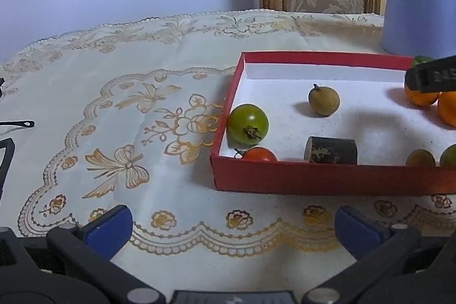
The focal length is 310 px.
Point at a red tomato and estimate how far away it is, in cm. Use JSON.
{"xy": [255, 154], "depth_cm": 21.8}
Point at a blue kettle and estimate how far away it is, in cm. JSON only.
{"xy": [429, 8], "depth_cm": 33.9}
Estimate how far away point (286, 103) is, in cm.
31.4
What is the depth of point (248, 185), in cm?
21.6
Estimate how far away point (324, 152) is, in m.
0.20
